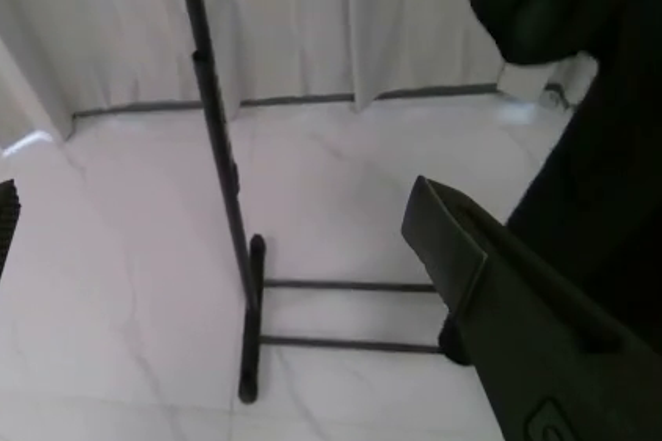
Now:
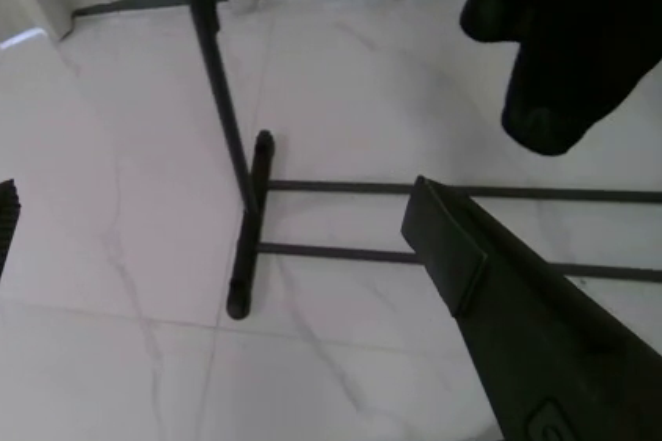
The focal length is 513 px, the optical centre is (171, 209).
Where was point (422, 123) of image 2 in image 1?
[386, 226]
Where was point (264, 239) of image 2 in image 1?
[263, 332]
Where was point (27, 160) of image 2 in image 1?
[42, 253]
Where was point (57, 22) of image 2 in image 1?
[59, 122]
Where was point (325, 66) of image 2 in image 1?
[303, 173]
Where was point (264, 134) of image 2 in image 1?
[256, 237]
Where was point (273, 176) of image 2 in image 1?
[267, 275]
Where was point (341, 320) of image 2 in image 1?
[333, 403]
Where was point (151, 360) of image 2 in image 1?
out of view
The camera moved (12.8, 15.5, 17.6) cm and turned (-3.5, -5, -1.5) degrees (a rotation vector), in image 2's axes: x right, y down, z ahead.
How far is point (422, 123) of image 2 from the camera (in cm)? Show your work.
Match in image 1: (386, 226)
Lens distortion: small
Without the rotation = (386, 226) rotated by (3.5, 5, 1.5) degrees = (441, 201)
Disparity in y = 201 - 123 = 78 px
Pixels from centre = 201 - 209 = -8 px
Depth = (focal length · move down - pixels from centre · move ahead) / disparity = (513 · 15.5 - (-8) · 17.6) / 78 = (7951.5 - (-140.8)) / 78 = 8092.3 / 78 = 103.7 cm
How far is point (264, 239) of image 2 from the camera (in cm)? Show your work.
Match in image 1: (263, 332)
Lens distortion: small
Without the rotation = (263, 332) rotated by (3.5, 5, 1.5) degrees = (306, 304)
Disparity in y = 304 - 239 = 65 px
Pixels from centre = 304 - 209 = 95 px
Depth = (focal length · move down - pixels from centre · move ahead) / disparity = (513 · 15.5 - 95 · 17.6) / 65 = (7951.5 - 1672) / 65 = 6279.5 / 65 = 96.6 cm
